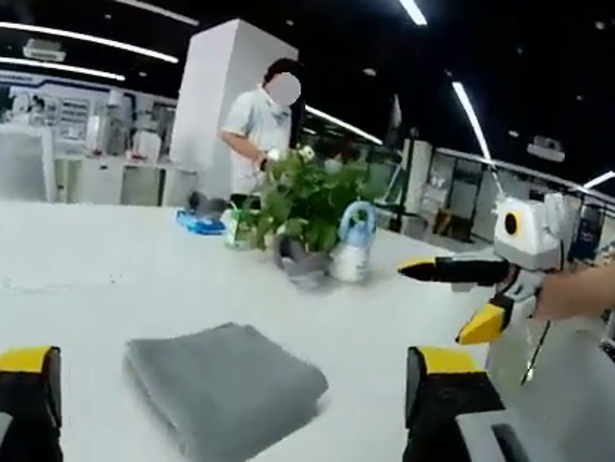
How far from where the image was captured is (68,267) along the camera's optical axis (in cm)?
46.8

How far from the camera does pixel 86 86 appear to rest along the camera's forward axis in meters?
4.39

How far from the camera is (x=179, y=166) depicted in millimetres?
3297

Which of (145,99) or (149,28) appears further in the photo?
(145,99)

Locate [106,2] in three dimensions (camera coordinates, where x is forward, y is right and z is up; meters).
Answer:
(2.559, -2.409, 2.938)

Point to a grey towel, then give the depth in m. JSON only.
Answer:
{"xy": [224, 393], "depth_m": 0.321}

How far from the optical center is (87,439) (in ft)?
0.61

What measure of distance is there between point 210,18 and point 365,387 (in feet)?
13.67

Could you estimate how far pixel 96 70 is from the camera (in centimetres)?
436.6

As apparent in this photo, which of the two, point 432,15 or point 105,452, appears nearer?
point 105,452

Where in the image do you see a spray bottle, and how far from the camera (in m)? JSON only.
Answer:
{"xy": [351, 245], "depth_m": 0.808}

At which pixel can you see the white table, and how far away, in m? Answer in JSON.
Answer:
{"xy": [8, 294], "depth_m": 0.310}

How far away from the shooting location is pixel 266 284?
0.69m

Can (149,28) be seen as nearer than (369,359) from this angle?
No

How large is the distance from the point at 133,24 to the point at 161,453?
4.98 meters

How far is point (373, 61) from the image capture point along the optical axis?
12.370 ft

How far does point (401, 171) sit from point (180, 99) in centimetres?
315.3

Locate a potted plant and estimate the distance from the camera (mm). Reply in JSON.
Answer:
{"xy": [303, 204], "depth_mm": 805}

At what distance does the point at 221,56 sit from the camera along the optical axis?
316.2 cm

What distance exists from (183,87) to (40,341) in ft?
13.68

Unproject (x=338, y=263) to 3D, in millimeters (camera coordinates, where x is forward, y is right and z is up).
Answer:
(820, 82, -85)
